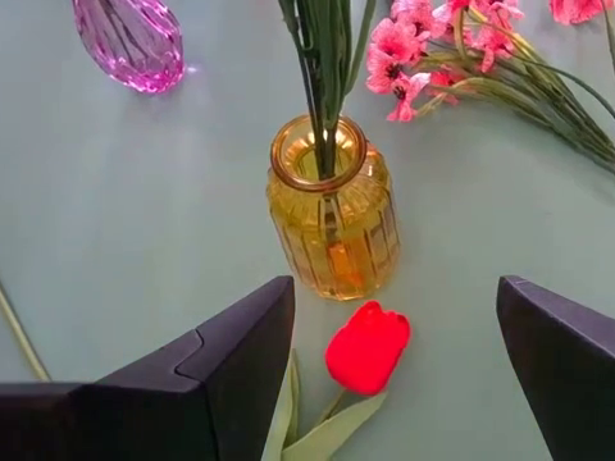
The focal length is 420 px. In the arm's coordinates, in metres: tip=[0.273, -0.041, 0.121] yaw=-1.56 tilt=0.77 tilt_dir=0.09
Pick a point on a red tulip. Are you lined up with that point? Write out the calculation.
Red tulip: pixel (364, 351)
Where the gripper would land if it went straight down: (404, 351)
Error right in the picture: about -0.021 m
Error up in the picture: about -0.001 m
Picture right, in the arm's axes = (cos(yaw), sin(yaw)) = (cos(-1.56), sin(-1.56)) = (0.011, -1.000)
Picture up, in the arm's axes = (-sin(yaw), cos(yaw)) = (1.000, 0.011)
Move = error right * picture right + error up * picture up = -0.021 * (0.011, -1.000) + (-0.001) * (1.000, 0.011) = (-0.001, 0.021) m
Goal = tip + move = (0.273, -0.041) + (-0.001, 0.021) = (0.272, -0.020) m
Distance to move = sqrt((-0.001)^2 + 0.021^2) = 0.021 m
Lined up (within 0.02 m)? 0.021 >= 0.02, so no
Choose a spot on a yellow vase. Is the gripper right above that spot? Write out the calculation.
Yellow vase: pixel (333, 213)
Where the gripper would land if it went straight down: (404, 351)
Error right in the picture: about -0.028 m
Error up in the picture: about 0.046 m
Picture right, in the arm's axes = (cos(yaw), sin(yaw)) = (cos(-1.56), sin(-1.56)) = (0.011, -1.000)
Picture up, in the arm's axes = (-sin(yaw), cos(yaw)) = (1.000, 0.011)
Move = error right * picture right + error up * picture up = -0.028 * (0.011, -1.000) + 0.046 * (1.000, 0.011) = (0.046, 0.029) m
Goal = tip + move = (0.273, -0.041) + (0.046, 0.029) = (0.319, -0.012) m
Distance to move = sqrt(0.046^2 + 0.029^2) = 0.054 m
Lined up (within 0.02 m)? 0.054 >= 0.02, so no
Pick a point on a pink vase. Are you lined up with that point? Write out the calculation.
Pink vase: pixel (128, 27)
Where the gripper would land if it went straight down: (404, 351)
Error right in the picture: about -0.172 m
Error up in the picture: about 0.197 m
Picture right, in the arm's axes = (cos(yaw), sin(yaw)) = (cos(-1.56), sin(-1.56)) = (0.011, -1.000)
Picture up, in the arm's axes = (-sin(yaw), cos(yaw)) = (1.000, 0.011)
Move = error right * picture right + error up * picture up = -0.172 * (0.011, -1.000) + 0.197 * (1.000, 0.011) = (0.195, 0.174) m
Goal = tip + move = (0.273, -0.041) + (0.195, 0.174) = (0.468, 0.133) m
Distance to move = sqrt(0.195^2 + 0.174^2) = 0.261 m
Lined up (within 0.02 m)? 0.261 >= 0.02, so no
